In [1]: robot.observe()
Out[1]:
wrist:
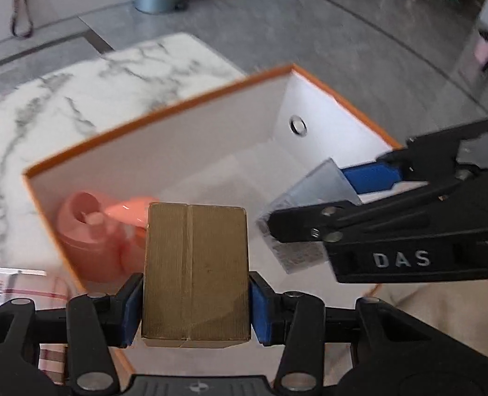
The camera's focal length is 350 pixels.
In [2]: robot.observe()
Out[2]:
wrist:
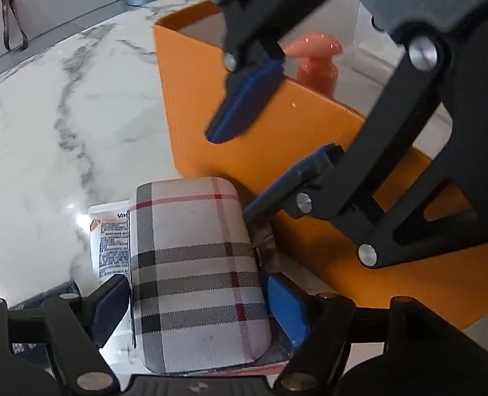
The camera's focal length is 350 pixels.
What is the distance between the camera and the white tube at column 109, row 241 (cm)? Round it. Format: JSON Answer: {"answer_cm": 19}
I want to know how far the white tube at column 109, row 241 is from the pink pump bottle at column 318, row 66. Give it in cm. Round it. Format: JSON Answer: {"answer_cm": 16}
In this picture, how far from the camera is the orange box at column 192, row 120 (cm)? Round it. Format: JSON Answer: {"answer_cm": 19}
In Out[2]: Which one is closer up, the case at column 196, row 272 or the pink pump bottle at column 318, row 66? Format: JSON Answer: {"answer": "case"}
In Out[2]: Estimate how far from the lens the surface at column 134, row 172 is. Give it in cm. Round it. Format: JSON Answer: {"answer_cm": 25}
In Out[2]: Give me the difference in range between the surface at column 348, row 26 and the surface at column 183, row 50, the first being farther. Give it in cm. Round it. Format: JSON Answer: {"answer_cm": 19}
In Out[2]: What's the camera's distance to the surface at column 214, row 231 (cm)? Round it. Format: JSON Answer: {"answer_cm": 17}
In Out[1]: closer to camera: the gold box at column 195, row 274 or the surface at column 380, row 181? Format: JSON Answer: {"answer": "gold box at column 195, row 274"}
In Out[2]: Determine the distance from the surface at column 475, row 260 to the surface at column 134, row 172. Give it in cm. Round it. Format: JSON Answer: {"answer_cm": 22}
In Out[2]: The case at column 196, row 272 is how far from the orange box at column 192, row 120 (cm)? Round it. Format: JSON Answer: {"answer_cm": 9}
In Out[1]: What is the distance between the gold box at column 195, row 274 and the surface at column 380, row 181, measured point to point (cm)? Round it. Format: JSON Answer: {"answer_cm": 12}
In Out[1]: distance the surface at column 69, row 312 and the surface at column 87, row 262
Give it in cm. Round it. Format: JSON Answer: {"answer_cm": 17}
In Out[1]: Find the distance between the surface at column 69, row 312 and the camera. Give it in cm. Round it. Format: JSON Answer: {"answer_cm": 8}
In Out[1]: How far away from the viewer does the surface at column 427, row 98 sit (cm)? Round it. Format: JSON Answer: {"answer_cm": 146}
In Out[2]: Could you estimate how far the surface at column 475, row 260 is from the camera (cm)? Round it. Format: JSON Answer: {"answer_cm": 11}
